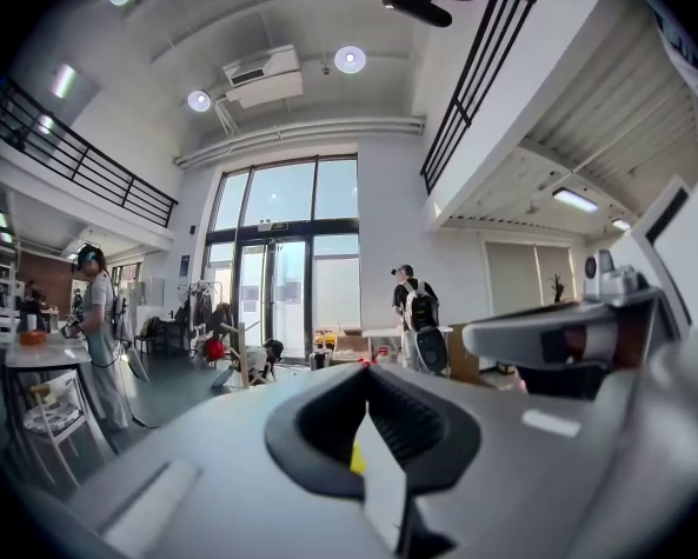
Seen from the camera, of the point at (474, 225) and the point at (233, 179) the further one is the point at (233, 179).
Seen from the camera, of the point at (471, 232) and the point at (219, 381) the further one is the point at (471, 232).
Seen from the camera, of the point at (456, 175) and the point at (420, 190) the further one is the point at (420, 190).
